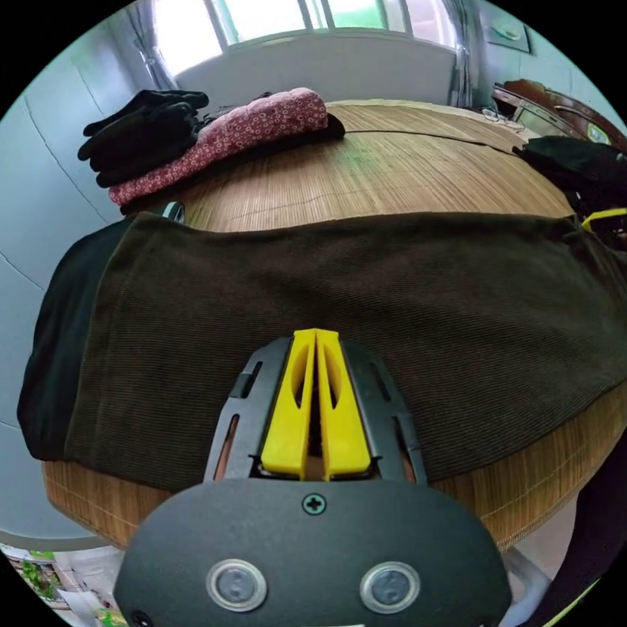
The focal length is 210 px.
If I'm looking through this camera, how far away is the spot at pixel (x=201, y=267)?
About 0.189 m.

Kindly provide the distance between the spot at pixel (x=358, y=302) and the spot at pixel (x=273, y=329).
My estimate is 0.070 m.

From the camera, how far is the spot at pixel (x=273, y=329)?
0.162 m or so.

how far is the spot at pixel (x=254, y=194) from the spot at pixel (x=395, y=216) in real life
approx 0.231 m

